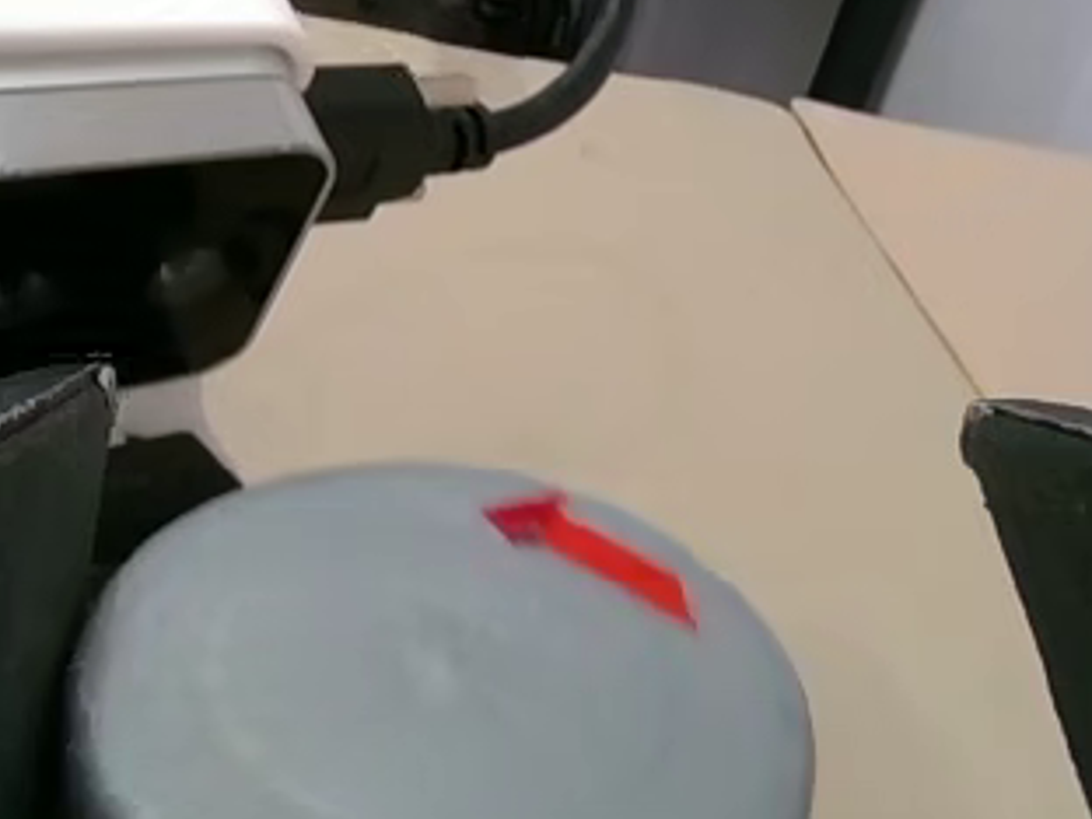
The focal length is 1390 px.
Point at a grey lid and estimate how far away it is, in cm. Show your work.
Pixel: (386, 740)
Endpoints: (76, 697), (811, 769)
Size in the image = sqrt((811 - 76)^2 + (769 - 697)^2) = 739 px
Physical size ≈ 4.5 cm
Distance = focal length * physical size / size in the image = 1390 * 4.5 / 739 = 8.5 cm
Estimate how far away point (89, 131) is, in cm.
12.4
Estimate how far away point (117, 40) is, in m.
0.129
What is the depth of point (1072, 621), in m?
0.089
